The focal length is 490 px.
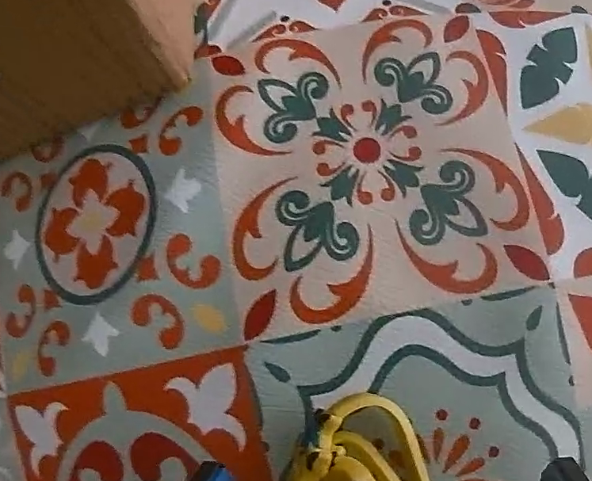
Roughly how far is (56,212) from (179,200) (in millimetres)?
48

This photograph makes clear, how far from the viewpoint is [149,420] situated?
5.35 inches

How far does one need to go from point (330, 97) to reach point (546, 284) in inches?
3.44

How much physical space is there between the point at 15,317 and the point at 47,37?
94 millimetres

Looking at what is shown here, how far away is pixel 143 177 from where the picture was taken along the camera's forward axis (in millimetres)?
154

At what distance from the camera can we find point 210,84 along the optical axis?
6.26 inches

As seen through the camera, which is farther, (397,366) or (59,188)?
(59,188)

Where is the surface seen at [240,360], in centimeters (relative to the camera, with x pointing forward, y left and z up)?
(13.6, 1.6, -3.3)

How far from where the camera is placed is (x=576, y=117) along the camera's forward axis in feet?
0.457

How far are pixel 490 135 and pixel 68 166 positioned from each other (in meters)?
0.141

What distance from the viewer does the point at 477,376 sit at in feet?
0.410

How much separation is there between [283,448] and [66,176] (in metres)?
0.118

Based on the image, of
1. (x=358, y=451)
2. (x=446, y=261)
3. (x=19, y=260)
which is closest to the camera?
(x=358, y=451)

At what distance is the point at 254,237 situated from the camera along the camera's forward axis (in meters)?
0.144

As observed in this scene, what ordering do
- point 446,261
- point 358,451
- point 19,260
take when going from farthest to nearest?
point 19,260, point 446,261, point 358,451

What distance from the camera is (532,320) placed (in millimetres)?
126

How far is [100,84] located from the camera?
0.138 metres

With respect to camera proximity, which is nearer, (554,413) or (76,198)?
(554,413)

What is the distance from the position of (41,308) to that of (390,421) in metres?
0.120

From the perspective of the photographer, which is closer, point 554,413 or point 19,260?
point 554,413

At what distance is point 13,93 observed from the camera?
0.416ft

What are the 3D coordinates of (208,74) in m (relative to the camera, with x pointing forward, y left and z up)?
(0.160, 0.031, 0.058)

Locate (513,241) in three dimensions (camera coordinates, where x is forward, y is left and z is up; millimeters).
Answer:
(132, -63, 1)
